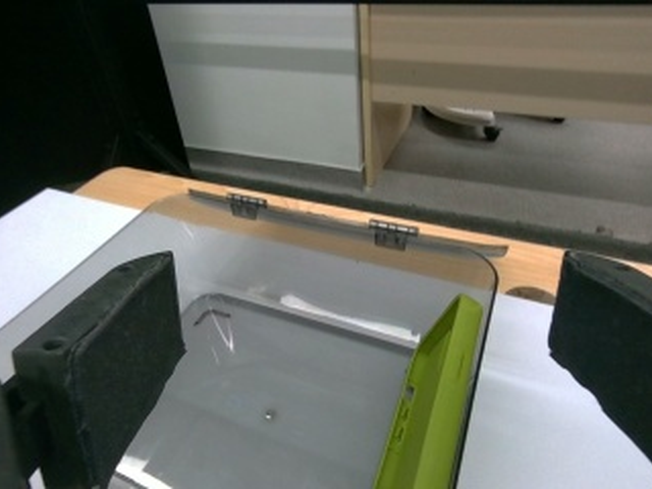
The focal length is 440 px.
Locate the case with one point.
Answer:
(430, 406)

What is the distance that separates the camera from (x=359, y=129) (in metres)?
1.490

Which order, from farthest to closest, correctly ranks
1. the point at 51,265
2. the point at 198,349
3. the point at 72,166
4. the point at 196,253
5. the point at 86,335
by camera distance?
1. the point at 72,166
2. the point at 51,265
3. the point at 196,253
4. the point at 198,349
5. the point at 86,335

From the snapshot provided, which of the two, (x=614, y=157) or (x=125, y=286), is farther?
(x=614, y=157)

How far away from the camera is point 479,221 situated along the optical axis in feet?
4.697

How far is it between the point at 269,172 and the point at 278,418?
60.49 inches

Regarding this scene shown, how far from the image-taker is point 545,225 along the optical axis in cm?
139.5

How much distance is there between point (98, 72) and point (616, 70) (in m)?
1.459

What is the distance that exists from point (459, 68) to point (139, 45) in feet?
3.175

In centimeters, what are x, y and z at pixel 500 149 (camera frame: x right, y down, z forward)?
(69.9, -38.1, 177.2)

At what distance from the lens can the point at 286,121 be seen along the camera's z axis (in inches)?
62.12

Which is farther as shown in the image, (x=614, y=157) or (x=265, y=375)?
(x=614, y=157)

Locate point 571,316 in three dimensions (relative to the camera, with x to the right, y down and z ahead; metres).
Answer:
(0.050, 0.015, 0.090)

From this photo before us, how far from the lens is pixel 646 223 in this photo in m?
1.365

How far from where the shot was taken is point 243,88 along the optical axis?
1.561 meters

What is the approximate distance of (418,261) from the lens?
0.935 ft

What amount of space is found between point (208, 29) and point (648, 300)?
64.19 inches

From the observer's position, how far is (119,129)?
145.1 cm
